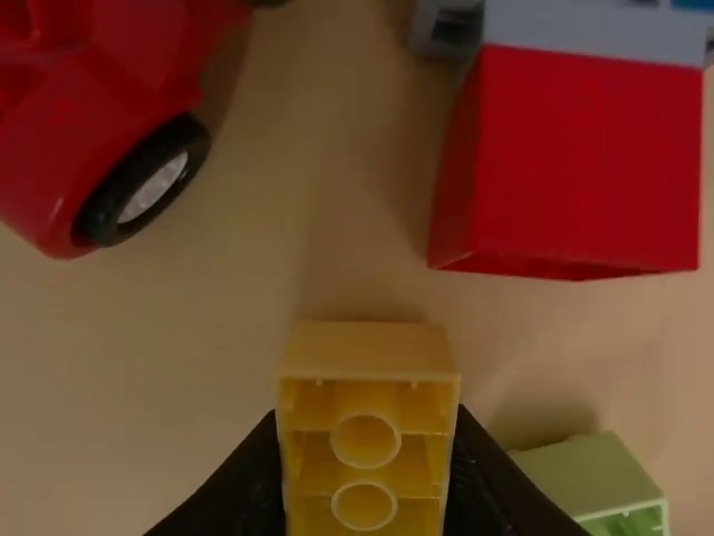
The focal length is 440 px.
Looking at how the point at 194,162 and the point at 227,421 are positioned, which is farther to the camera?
the point at 227,421

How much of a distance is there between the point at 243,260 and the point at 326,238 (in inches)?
0.73

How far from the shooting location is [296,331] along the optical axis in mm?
91

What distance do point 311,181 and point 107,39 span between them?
0.040 metres

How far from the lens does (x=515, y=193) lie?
0.196 feet

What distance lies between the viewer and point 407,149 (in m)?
0.084

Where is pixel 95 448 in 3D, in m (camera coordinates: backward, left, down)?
(-0.110, 0.070, 0.045)

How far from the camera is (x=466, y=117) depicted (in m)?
0.068

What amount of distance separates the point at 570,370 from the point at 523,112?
0.211 feet

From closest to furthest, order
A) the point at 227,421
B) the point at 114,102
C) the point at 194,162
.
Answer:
the point at 114,102, the point at 194,162, the point at 227,421

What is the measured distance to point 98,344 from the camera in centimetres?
10.1

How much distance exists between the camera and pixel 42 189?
2.44 inches

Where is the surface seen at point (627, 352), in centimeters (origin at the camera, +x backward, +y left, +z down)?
(-9.8, -5.9, 1.8)

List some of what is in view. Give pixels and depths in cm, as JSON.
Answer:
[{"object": "light green block", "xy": [591, 481], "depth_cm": 8.9}, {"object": "red block", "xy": [580, 162], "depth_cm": 6.0}, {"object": "yellow block", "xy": [368, 352], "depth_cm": 8.0}]

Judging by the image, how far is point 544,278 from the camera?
91 millimetres

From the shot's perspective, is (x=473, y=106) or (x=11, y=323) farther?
(x=11, y=323)

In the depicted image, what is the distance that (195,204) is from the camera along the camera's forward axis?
89 mm

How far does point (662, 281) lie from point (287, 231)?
8.0cm
